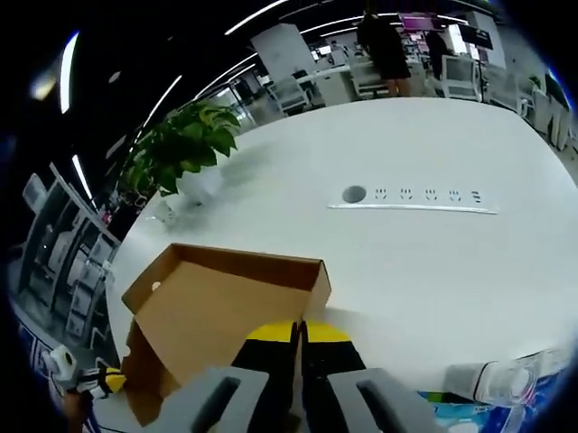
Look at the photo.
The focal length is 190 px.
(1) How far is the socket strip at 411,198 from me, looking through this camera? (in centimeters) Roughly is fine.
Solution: 26 cm
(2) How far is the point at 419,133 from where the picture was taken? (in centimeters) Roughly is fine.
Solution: 35 cm
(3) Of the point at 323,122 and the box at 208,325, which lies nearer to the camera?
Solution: the box at 208,325
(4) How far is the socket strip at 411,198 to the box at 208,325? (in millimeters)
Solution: 322 mm
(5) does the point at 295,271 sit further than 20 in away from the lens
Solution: nope
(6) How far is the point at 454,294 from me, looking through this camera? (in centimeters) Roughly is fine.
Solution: 15 cm
